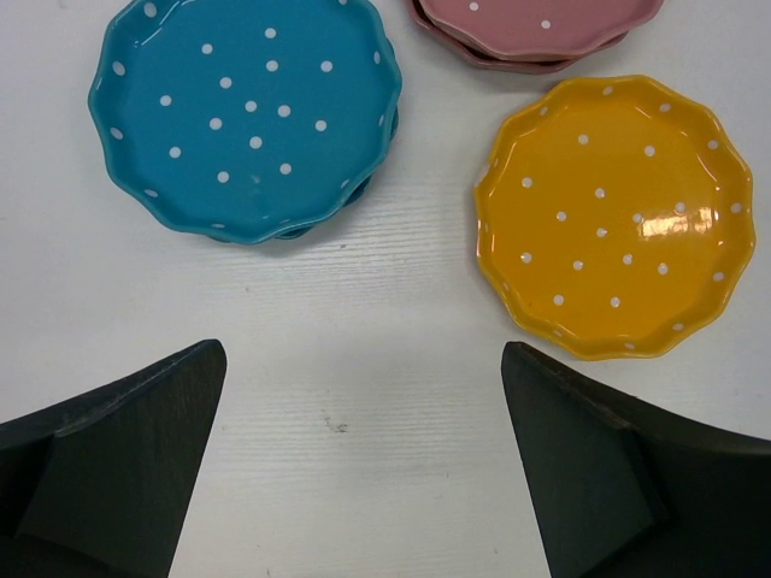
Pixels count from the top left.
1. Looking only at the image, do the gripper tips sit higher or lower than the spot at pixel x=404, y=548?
higher
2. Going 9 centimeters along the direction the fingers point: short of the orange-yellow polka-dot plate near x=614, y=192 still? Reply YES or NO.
YES
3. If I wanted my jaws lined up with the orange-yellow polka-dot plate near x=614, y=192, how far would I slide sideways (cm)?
16.9 to the right
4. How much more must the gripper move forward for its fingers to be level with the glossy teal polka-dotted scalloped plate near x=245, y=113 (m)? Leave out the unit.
0.206
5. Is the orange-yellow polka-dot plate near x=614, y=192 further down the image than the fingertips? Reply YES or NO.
NO
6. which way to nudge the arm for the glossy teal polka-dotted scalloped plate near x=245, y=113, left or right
left
